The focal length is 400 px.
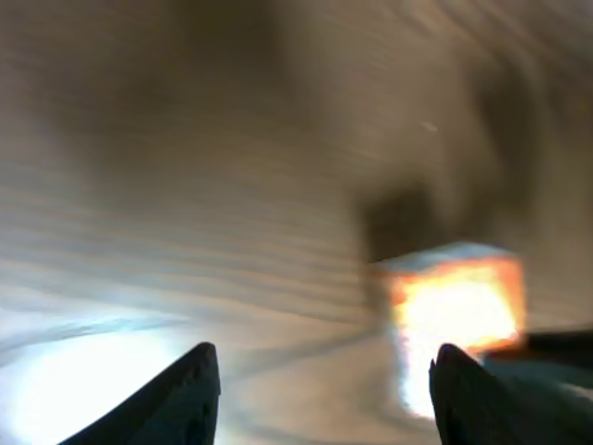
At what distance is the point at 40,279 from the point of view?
177 mm

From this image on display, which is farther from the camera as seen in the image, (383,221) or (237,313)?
(383,221)

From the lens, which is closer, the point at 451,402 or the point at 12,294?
the point at 451,402

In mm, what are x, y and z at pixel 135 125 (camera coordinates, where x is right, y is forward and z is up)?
(-72, 184, 44)

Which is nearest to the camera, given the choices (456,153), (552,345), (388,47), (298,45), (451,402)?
(451,402)

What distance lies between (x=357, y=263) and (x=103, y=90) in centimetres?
15.6

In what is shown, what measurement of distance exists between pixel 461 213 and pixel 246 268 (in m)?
0.149

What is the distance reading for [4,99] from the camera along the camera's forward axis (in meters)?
0.166

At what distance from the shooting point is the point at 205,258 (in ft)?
0.664

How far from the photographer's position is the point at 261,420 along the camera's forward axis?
0.223 metres

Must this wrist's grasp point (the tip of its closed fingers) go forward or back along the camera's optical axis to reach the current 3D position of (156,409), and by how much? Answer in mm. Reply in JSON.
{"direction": "back", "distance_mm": 29}

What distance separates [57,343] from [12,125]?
3.70 inches

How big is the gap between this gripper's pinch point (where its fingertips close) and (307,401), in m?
0.154

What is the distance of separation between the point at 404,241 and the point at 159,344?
0.150 m

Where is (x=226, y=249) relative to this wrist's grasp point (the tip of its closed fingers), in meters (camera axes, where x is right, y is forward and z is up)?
(-0.040, 0.111, 0.020)

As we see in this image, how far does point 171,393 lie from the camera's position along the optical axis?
0.072 metres

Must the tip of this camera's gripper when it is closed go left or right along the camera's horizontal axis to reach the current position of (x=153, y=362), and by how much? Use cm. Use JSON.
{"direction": "left", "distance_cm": 7.4}

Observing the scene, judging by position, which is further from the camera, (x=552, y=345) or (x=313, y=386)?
(x=313, y=386)

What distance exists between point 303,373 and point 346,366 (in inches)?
1.12

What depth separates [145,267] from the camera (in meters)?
0.193

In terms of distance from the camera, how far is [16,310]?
0.175 m

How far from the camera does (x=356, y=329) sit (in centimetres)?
24.0

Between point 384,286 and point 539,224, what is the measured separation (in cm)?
14.4

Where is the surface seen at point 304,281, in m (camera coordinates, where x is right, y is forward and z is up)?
(0.005, 0.224, -0.033)

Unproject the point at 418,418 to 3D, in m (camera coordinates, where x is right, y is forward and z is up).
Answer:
(0.083, 0.266, -0.133)

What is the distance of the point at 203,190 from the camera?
19.8 centimetres

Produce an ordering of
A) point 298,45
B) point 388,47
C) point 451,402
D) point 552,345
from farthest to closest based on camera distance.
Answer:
1. point 388,47
2. point 298,45
3. point 552,345
4. point 451,402
